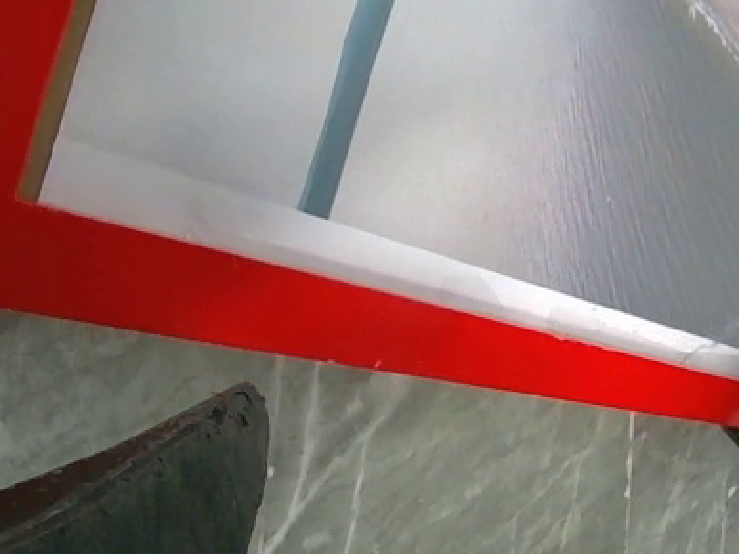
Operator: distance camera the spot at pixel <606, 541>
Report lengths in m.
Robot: 0.327
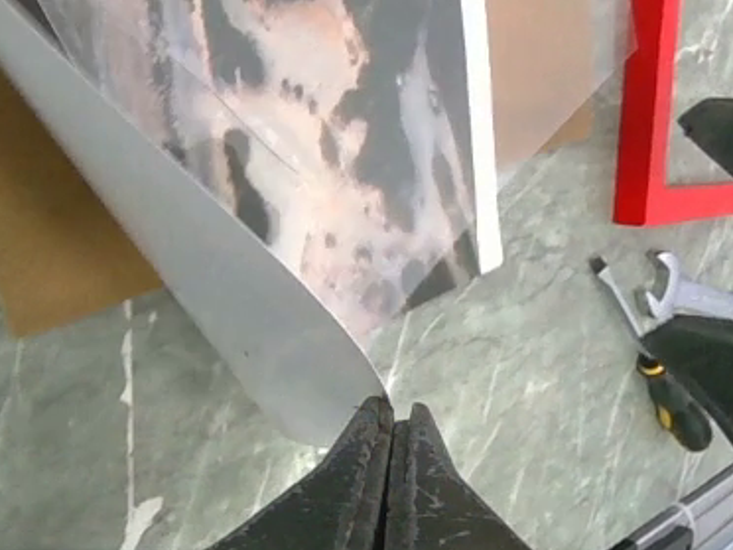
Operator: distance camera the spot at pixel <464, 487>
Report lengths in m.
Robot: 0.100
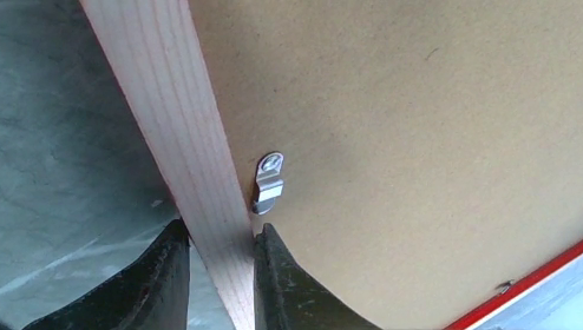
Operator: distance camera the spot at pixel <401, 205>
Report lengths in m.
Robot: 0.210
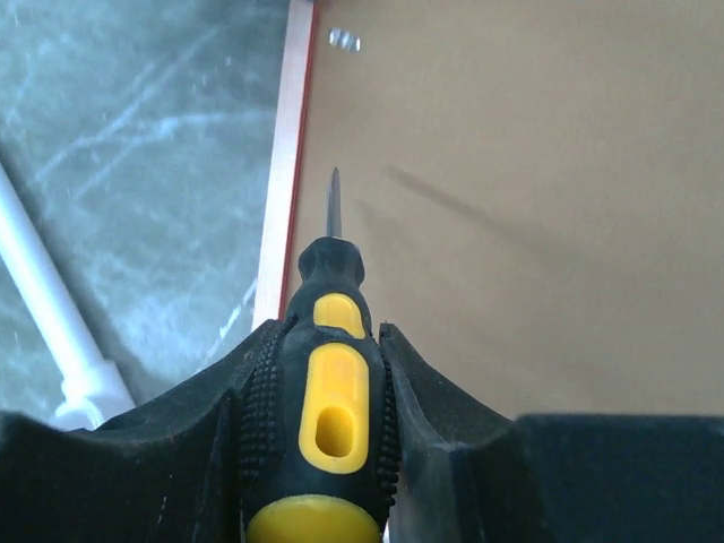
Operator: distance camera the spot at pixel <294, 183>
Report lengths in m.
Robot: 0.305
